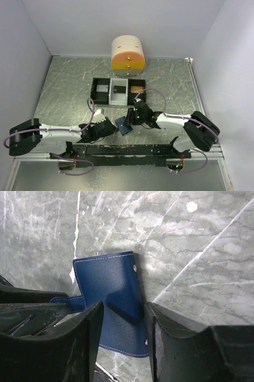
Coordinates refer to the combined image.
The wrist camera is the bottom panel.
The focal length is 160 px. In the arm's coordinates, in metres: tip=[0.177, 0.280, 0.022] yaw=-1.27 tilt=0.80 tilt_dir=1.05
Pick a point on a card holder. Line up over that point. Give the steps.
Card holder: at (115, 287)
Spot straight below the gripper: (126, 302)
Error right in the picture ≈ -0.009 m
Error up in the picture ≈ 0.016 m
Picture right, in the arm's axes = (cos(yaw), sin(yaw)) = (cos(-1.27), sin(-1.27)) = (0.296, -0.955)
Picture up, in the arm's axes = (-sin(yaw), cos(yaw)) = (0.955, 0.296)
Move = error right × picture right + error up × picture up = -0.009 × (0.296, -0.955) + 0.016 × (0.955, 0.296) = (0.013, 0.013) m
Target = tip + move = (0.177, 0.280) + (0.013, 0.013) = (0.190, 0.293) m
Length of the move = √(0.013² + 0.013²) = 0.018 m
Lined up to begin with (within 0.02 m)? 0.018 < 0.02, so yes
